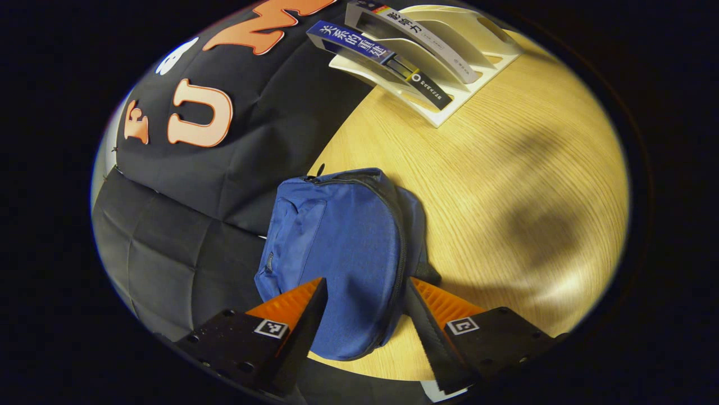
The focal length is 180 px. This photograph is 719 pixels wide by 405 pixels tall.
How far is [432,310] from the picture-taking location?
8.4 centimetres

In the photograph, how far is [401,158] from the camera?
278 millimetres

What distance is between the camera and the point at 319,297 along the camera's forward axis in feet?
0.372

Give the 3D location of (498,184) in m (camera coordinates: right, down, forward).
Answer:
(0.136, -0.024, 0.136)

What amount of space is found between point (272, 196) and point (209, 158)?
1.196 feet

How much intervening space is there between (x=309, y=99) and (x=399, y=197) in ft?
1.755

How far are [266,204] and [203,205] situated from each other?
347mm

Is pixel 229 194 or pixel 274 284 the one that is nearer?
pixel 274 284

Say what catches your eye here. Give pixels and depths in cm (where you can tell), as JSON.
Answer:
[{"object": "blue schoolbag", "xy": [343, 253]}, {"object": "white bookshelf", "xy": [444, 62]}, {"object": "wooden table", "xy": [506, 186], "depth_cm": 12.7}, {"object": "black cloth wall", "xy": [224, 169], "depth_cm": 58.2}]

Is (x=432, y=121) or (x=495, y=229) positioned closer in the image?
(x=495, y=229)

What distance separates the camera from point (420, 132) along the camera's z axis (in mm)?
258

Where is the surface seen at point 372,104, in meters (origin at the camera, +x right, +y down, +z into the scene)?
(0.043, -0.349, 0.466)

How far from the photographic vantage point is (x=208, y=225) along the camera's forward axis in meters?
0.645

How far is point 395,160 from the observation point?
28.9 cm

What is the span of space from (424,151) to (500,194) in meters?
0.137

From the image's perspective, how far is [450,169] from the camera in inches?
7.60

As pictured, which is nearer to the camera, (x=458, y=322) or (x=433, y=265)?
(x=458, y=322)

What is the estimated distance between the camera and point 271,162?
0.664m
